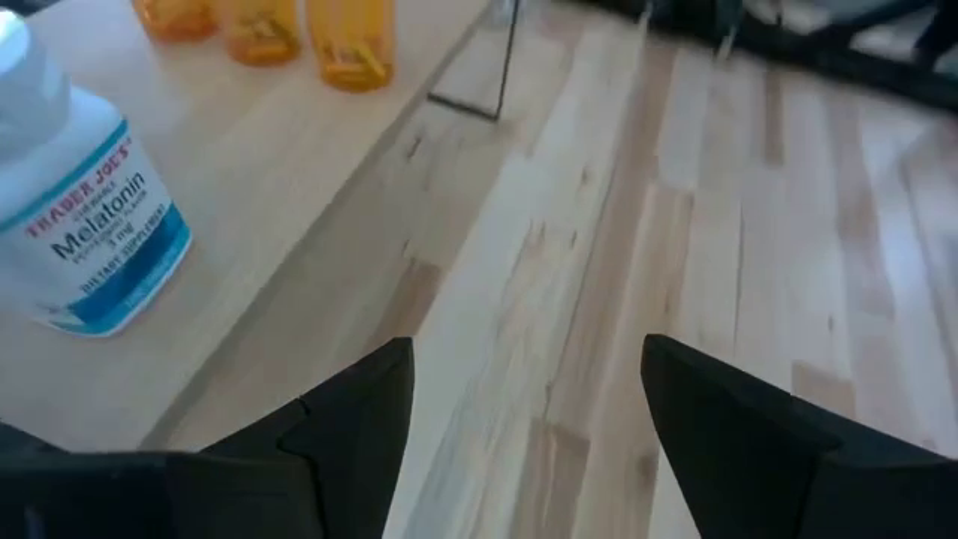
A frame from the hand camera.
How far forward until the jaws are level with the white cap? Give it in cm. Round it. 2 centimetres.
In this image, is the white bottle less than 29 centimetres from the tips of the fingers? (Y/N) Y.
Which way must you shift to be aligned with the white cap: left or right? Left.
